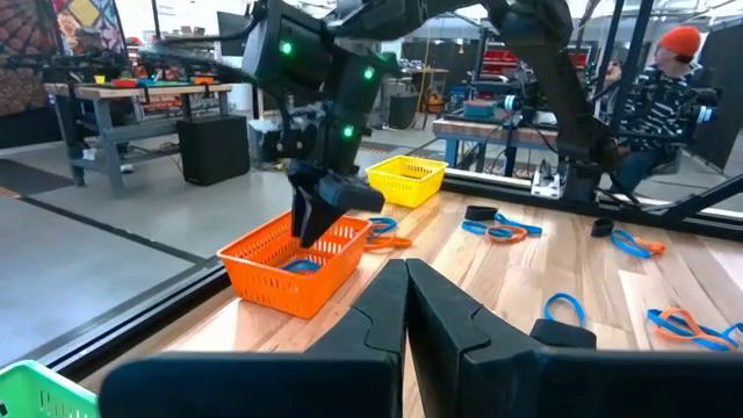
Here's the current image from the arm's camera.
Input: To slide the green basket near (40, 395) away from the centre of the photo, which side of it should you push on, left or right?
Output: Right.
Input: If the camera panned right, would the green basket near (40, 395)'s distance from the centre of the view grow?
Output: Yes.
